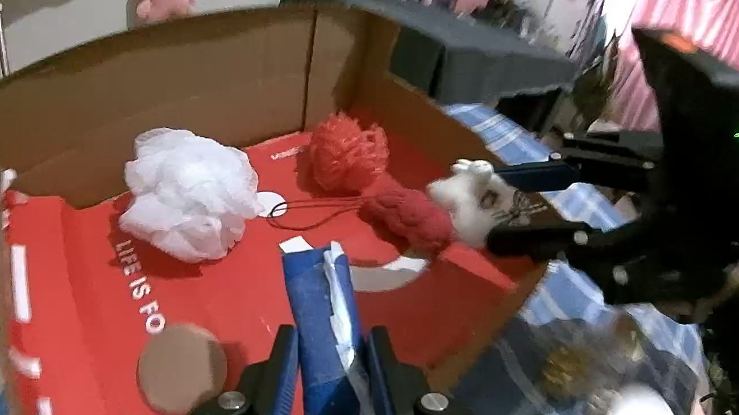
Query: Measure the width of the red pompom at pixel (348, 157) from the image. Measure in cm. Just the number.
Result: 6.8
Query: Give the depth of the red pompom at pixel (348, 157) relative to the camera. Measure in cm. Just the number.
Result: 27.1
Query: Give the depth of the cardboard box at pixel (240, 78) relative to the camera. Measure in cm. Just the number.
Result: 26.4
